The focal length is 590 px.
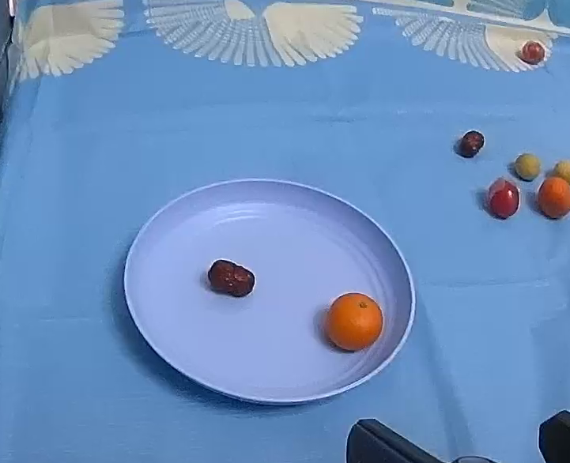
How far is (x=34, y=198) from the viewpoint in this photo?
45.5cm

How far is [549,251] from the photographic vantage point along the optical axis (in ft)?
1.567

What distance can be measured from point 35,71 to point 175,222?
31.5 cm

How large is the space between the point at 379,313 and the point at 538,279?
166 millimetres

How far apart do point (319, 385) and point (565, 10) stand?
761mm

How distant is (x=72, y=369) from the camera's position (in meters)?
0.348

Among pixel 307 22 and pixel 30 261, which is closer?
pixel 30 261

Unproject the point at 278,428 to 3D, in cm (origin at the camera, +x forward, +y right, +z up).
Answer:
(33.9, -0.1, -11.7)

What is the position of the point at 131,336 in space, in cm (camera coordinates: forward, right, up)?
(37.2, -10.0, -6.9)

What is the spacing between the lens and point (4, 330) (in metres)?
0.356

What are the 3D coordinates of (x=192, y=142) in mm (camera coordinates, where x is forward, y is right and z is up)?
(537, -84, 83)

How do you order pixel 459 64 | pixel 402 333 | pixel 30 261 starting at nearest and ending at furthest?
1. pixel 402 333
2. pixel 30 261
3. pixel 459 64

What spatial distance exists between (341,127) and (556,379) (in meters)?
0.311

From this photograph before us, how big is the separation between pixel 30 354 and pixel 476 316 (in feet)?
1.038

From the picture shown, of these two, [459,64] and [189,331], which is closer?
[189,331]

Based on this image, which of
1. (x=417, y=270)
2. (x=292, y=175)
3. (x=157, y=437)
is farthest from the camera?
(x=292, y=175)

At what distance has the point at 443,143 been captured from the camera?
0.574m

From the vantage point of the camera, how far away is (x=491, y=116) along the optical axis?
0.618 m

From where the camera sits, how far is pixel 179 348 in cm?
36.5

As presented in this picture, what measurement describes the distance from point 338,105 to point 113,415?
15.52 inches

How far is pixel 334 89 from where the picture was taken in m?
0.619

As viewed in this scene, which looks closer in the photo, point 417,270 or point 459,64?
point 417,270

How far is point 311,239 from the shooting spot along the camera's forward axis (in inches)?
17.70
